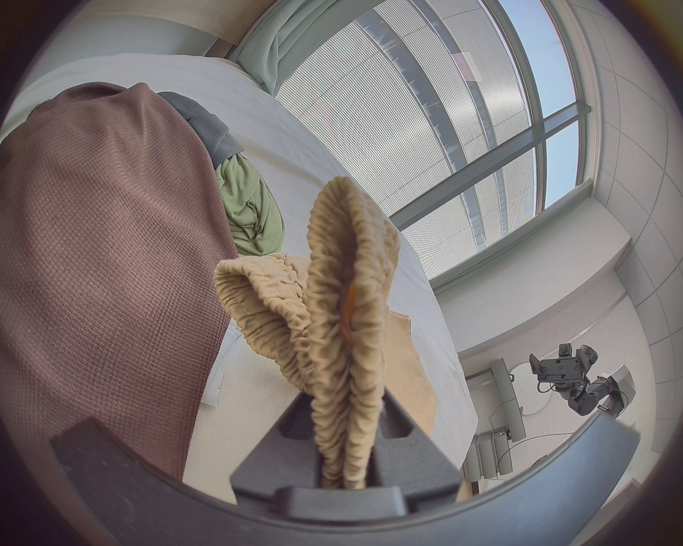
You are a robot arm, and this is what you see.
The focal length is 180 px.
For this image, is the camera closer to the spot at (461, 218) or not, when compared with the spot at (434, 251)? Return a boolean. True
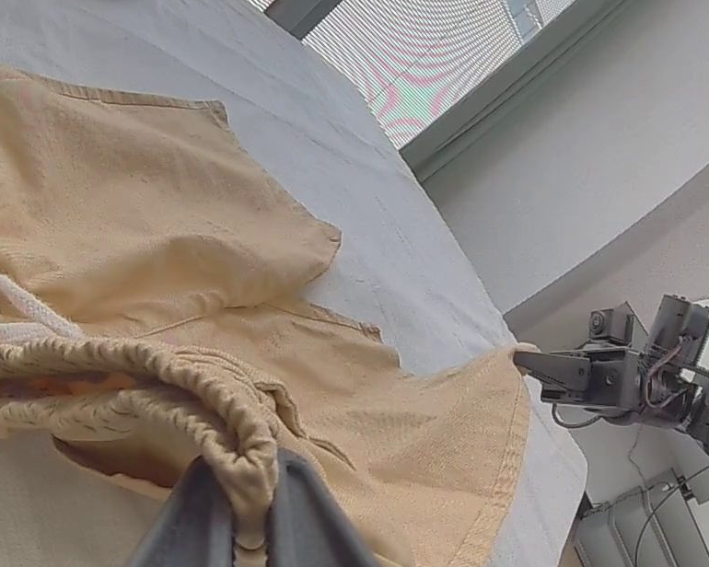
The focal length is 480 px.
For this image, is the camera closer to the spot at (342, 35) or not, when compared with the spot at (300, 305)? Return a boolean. False
